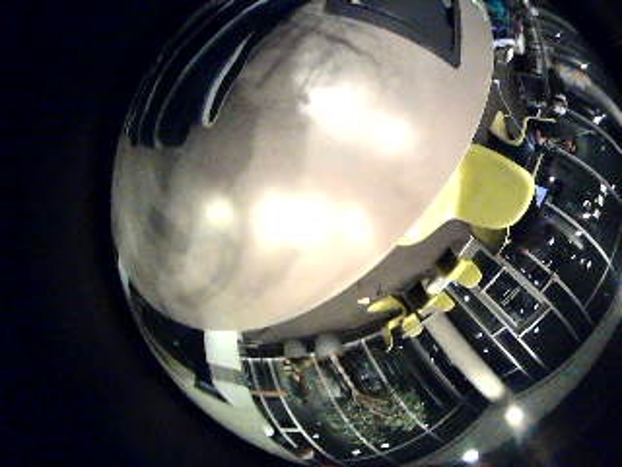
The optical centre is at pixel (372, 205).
> How far does the camera sit from the spot at x=444, y=290?
319.4 centimeters
> Quick one: depth of the spot at x=469, y=277?
218.0 centimeters
> Estimate the distance from the camera to the spot at x=325, y=298.
17.8 centimeters
> What is the depth value of the spot at x=471, y=170?
64.5 centimeters
> What distance is the spot at x=399, y=94 from the camera at?
9.5 centimeters
> What's the camera-distance offset of the spot at x=343, y=146 beyond the spot at x=302, y=86?
3.2 centimeters
> How far is the spot at x=302, y=86 to the spot at x=471, y=170?
79.9 centimeters
> what's the real distance the spot at x=343, y=146 to the spot at x=469, y=277
303.7 centimeters
